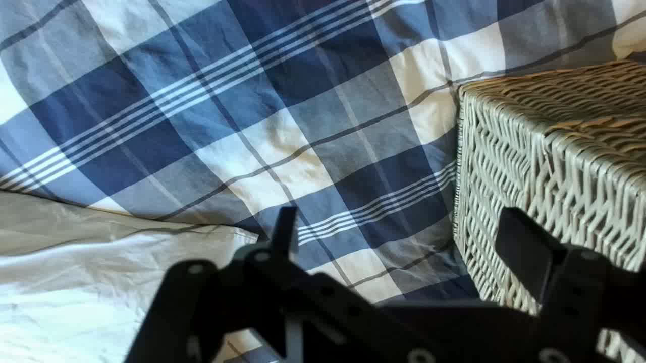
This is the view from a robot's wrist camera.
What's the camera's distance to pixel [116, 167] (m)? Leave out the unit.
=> 0.555
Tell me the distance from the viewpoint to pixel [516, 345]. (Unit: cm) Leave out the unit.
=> 8.3
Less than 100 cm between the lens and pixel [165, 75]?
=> Yes
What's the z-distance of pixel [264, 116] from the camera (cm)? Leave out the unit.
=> 53.3
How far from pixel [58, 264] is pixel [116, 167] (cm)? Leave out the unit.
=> 17.4
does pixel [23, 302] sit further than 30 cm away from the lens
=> Yes
